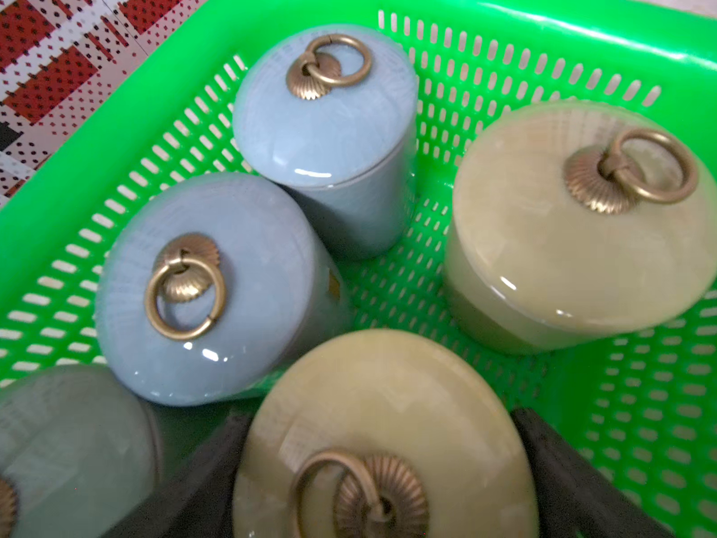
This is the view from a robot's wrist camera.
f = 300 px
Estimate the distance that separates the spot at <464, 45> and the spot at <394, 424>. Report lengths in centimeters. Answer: Roughly 15 centimetres.
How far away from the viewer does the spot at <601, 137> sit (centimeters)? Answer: Roughly 8 centimetres.
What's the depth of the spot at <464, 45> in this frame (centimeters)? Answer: Roughly 13 centimetres.
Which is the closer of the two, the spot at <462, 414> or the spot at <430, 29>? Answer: The spot at <462, 414>.
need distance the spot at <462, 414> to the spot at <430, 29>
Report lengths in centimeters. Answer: Roughly 15 centimetres.
